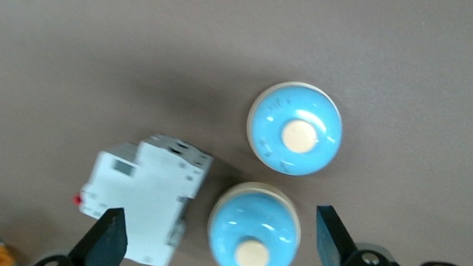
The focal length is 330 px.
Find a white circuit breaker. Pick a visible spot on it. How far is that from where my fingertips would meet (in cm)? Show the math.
Where the fingertips would meet: pixel (220, 212), depth ≈ 16.4 cm
White circuit breaker: pixel (150, 178), depth ≈ 20.8 cm
Ahead = object depth − fingertip depth = 20.8 − 16.4 = 4.4 cm
Right of the fingertips ≈ -4.8 cm
Down from the fingertips ≈ -0.5 cm
Straight-line distance = √(ahead² + right² + down²) = √(4.4² + (-4.8)² + (-0.5)²) = 6.5 cm
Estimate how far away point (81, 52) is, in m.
0.241
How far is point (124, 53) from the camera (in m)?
0.239
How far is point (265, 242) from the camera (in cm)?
20.3
